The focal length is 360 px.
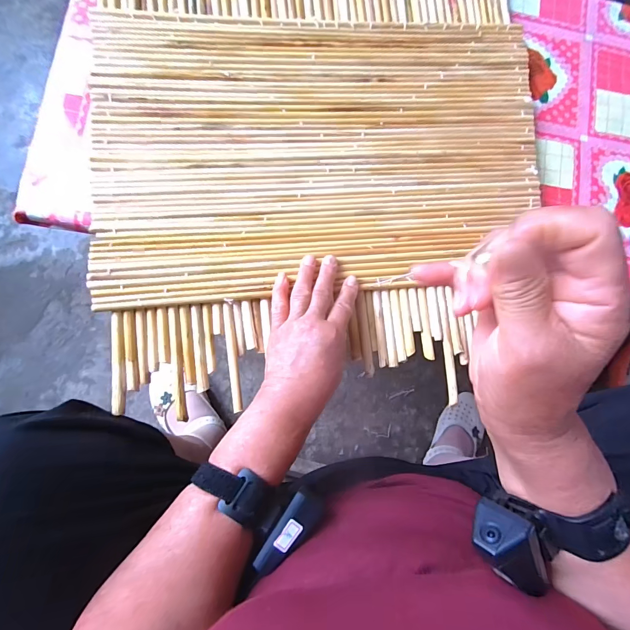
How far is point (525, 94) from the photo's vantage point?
1.468 ft

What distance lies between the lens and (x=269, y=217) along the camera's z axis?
1.306 feet

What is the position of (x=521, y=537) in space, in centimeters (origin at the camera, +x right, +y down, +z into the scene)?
(11.8, 12.7, 19.2)

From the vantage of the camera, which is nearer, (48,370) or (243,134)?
(243,134)

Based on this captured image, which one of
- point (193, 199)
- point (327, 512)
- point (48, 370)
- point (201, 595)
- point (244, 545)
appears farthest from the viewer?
point (48, 370)

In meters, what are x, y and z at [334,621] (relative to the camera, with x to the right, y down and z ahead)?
(0.011, 0.172, 0.192)

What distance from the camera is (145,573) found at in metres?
0.254

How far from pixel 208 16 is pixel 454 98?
302mm

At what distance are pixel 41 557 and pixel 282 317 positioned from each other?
282mm

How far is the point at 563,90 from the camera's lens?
47.5cm

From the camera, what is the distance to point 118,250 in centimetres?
37.9

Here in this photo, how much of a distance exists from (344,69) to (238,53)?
122mm

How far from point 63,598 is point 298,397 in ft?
0.850

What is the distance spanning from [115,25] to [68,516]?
1.646ft

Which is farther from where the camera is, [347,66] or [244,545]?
[347,66]

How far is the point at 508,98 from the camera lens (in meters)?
0.446

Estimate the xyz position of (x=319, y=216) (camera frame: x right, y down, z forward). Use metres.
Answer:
(0.006, -0.108, 0.402)

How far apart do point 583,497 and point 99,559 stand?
0.392 meters

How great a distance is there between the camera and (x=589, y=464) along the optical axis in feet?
0.615

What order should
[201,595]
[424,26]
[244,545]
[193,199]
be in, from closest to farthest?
1. [201,595]
2. [244,545]
3. [193,199]
4. [424,26]

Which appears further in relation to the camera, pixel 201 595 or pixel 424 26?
pixel 424 26

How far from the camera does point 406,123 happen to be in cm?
42.9

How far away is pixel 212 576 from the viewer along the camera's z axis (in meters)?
0.260
